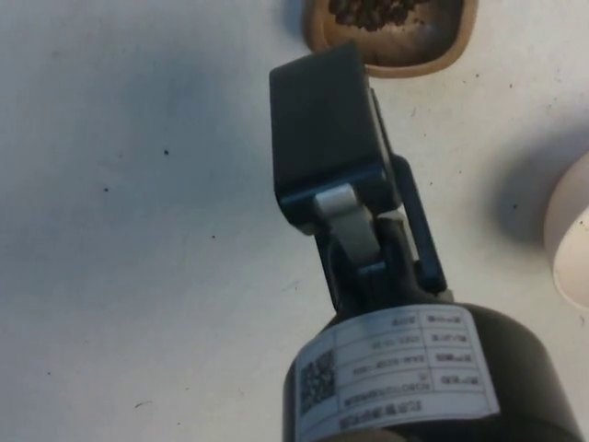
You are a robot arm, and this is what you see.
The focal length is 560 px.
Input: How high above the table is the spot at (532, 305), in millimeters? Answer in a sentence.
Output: Its height is 0mm.
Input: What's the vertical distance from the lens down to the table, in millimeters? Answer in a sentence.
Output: The camera is at 263mm.
